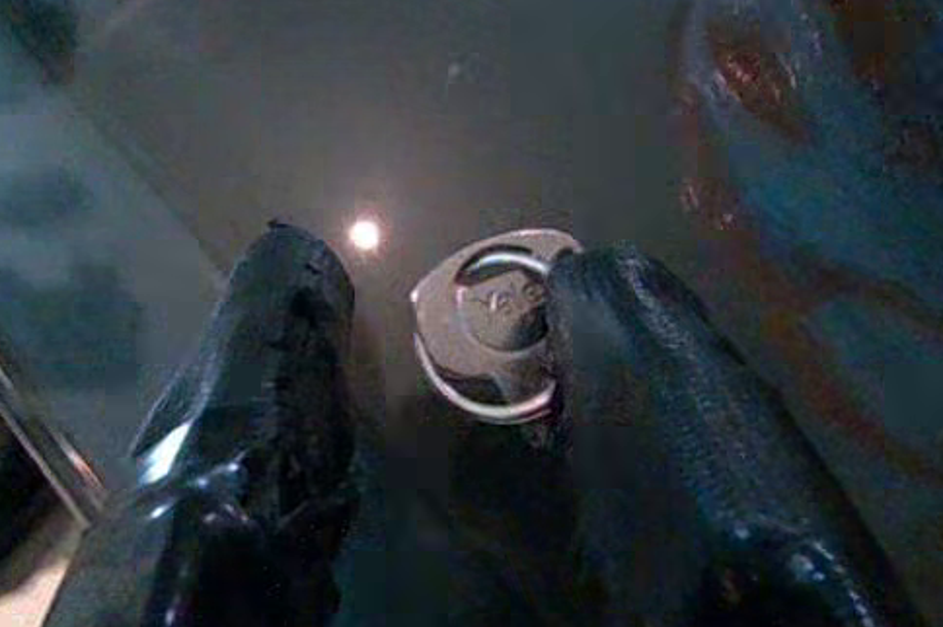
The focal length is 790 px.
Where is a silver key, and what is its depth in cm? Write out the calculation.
Position in the image: (478, 306)
Edges: (470, 413), (502, 237)
Size in pixels = sqrt((502 - 470)^2 + (413 - 237)^2) = 179 px
Physical size: about 2.2 cm
Depth = focal length * physical size / size in pixels = 790 * 2.2 / 179 = 9.7 cm
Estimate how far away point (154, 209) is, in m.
0.133
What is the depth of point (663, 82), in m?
0.130
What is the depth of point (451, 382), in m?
0.096
